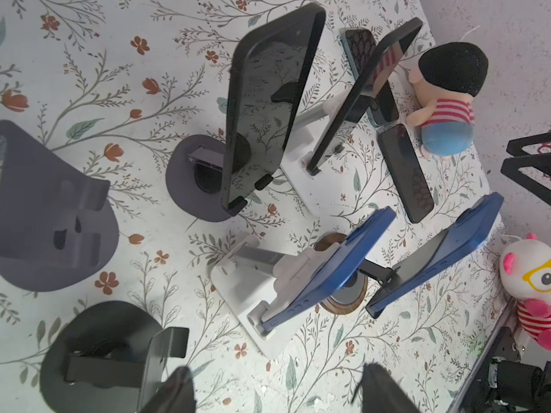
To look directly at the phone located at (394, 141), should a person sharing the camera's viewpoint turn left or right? right
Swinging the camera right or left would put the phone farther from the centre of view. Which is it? left
